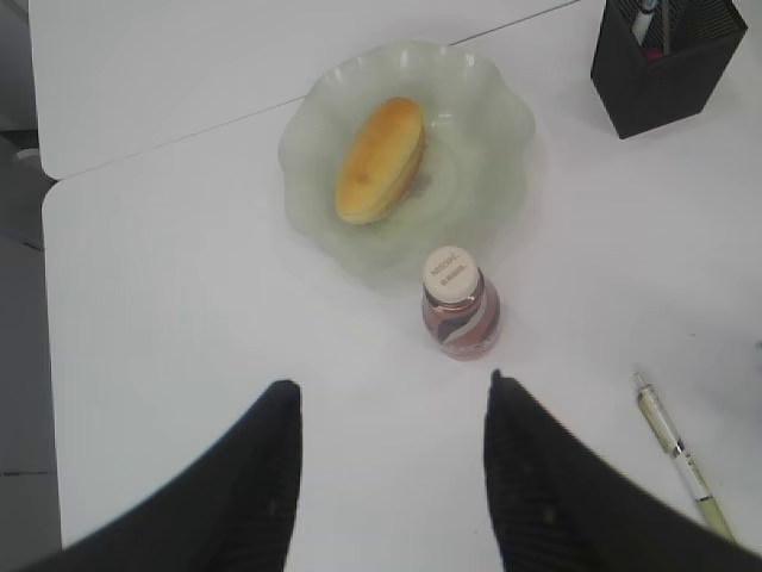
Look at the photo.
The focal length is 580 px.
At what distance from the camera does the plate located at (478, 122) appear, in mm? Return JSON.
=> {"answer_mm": 524}
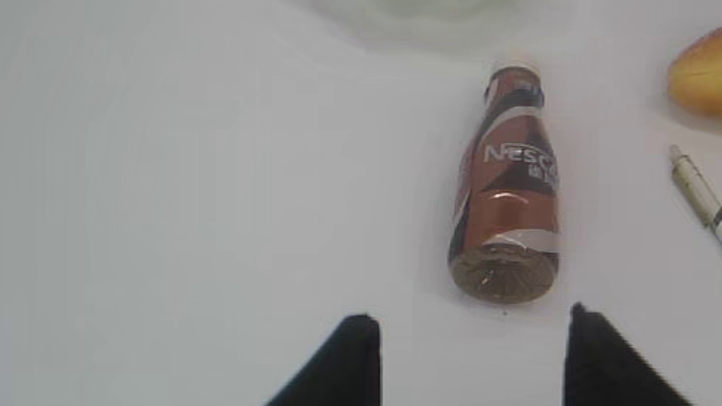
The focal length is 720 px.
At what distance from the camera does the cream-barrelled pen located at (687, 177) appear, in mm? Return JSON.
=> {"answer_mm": 444}
